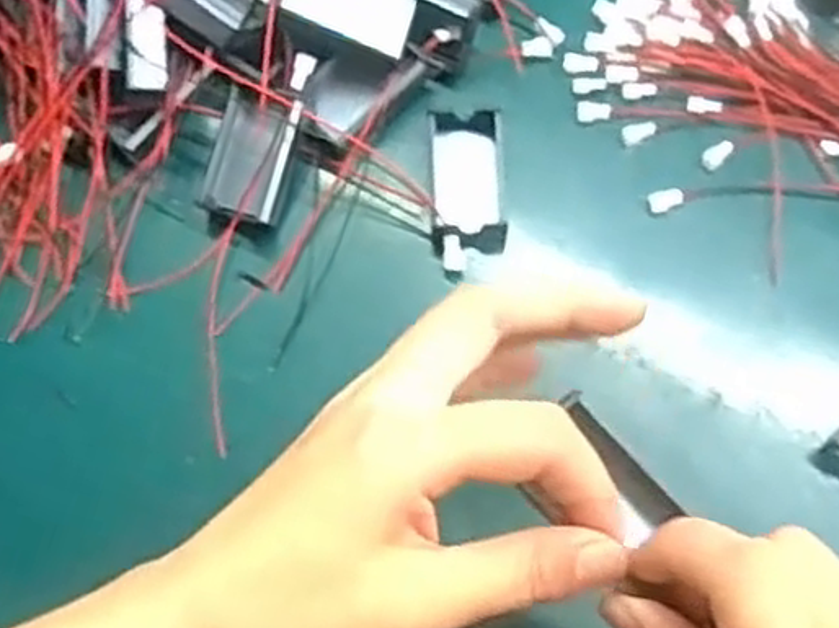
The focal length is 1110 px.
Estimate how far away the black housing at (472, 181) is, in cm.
44.2
